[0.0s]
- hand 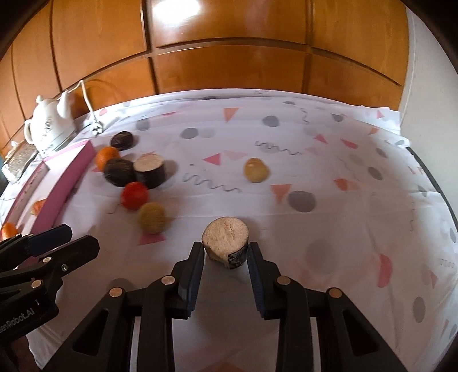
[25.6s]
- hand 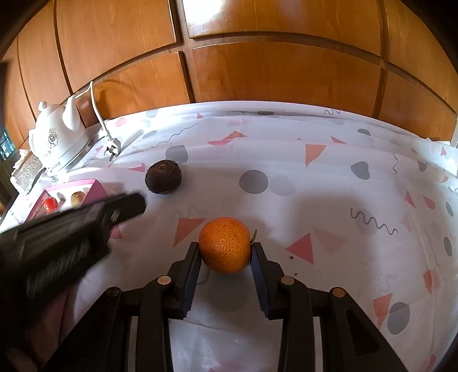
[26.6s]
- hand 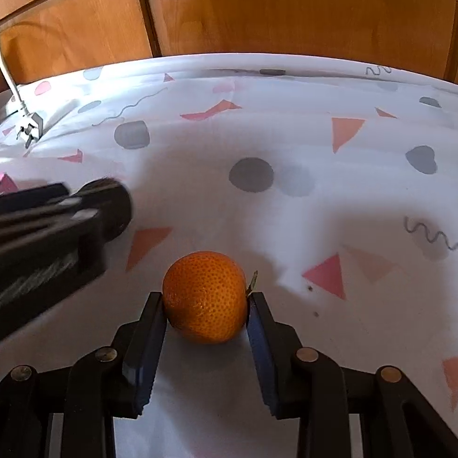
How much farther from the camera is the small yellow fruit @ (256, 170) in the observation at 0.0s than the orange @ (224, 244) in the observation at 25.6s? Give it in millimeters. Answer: 77mm
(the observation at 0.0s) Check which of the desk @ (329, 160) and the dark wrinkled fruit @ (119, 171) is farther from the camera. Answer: The desk
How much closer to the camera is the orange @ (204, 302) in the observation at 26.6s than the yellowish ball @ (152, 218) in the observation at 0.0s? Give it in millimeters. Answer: 39mm
